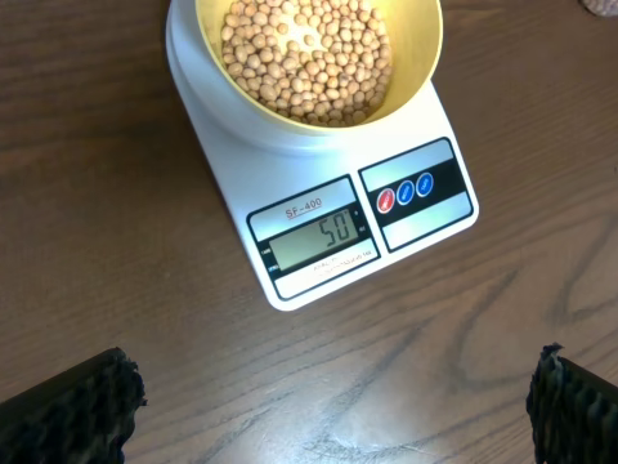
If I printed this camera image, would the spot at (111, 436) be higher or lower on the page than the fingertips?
lower
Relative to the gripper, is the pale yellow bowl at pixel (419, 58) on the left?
nope
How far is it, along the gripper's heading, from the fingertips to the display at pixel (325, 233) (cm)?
approx. 15.3 cm
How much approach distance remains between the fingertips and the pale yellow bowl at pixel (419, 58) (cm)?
approx. 16.8 cm
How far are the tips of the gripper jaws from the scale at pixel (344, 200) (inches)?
approx. 6.6 in
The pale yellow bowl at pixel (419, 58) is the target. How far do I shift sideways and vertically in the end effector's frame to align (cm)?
4.3 cm to the right, then 5.7 cm up
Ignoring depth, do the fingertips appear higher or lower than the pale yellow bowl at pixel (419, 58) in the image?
lower
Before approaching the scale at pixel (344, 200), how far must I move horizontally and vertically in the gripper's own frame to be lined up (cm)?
0.4 cm to the right, then 2.2 cm down
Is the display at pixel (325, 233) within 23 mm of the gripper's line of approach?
nope
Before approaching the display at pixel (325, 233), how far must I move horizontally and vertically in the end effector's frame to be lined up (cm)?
0.8 cm to the left, then 3.9 cm down
